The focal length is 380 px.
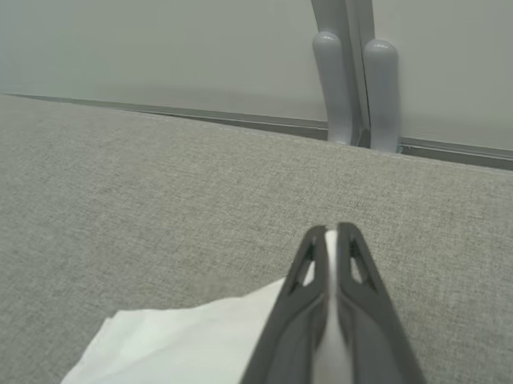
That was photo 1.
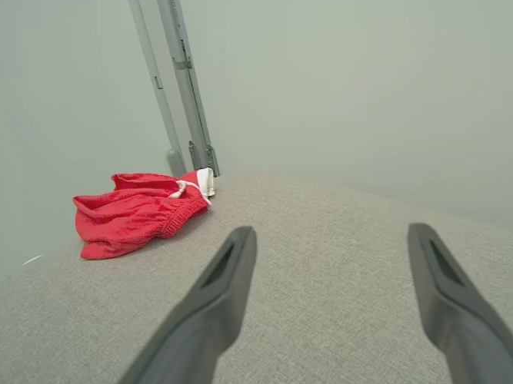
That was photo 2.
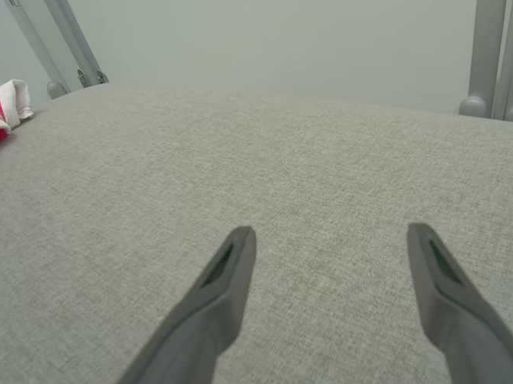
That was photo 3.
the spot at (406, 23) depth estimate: 0.541 m
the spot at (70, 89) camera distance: 1.101 m
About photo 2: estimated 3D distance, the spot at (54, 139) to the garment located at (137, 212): 0.667 m
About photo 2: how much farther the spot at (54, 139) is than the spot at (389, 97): 0.274 m
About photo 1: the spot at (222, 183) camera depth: 0.220 m
